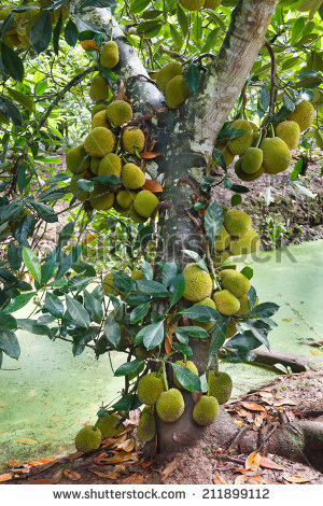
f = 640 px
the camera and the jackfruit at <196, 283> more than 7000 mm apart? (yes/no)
no
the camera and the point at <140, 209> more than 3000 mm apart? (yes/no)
yes
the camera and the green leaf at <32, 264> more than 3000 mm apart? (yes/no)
yes
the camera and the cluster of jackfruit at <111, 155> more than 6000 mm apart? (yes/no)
no
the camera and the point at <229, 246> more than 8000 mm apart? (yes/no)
no
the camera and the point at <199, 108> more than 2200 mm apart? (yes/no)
yes
